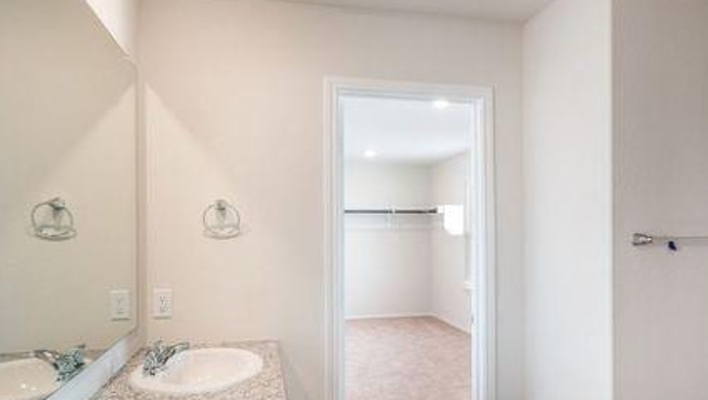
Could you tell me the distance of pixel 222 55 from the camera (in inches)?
80.4

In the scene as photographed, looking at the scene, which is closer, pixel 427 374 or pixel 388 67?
pixel 388 67

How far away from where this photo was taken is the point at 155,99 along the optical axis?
1968 mm

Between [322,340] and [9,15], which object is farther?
[322,340]

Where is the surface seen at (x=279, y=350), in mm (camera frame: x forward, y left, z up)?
(1909, 347, -704)

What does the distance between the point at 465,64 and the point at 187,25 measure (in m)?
1.37

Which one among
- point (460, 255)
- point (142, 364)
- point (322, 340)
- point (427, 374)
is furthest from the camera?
point (460, 255)

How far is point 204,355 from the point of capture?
179cm

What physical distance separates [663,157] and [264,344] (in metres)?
1.91

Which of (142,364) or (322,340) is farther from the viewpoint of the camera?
(322,340)

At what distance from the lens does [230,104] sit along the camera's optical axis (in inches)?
79.7

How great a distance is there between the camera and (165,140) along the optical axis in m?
1.95

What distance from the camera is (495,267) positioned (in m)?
2.18

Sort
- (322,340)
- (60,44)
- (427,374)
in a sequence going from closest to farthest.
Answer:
1. (60,44)
2. (322,340)
3. (427,374)

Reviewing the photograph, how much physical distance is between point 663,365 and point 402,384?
8.06 ft

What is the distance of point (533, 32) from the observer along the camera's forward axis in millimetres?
2254

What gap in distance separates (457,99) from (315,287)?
3.97 ft

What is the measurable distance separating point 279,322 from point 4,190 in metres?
1.24

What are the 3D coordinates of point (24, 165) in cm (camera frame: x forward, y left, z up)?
(108, 82, 8)

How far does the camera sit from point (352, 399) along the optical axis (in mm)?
3395

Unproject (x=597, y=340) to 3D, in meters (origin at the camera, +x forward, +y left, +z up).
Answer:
(1.72, -1.02, -0.59)

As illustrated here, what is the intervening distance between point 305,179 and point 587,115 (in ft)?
4.20

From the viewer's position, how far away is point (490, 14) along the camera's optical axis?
224 centimetres
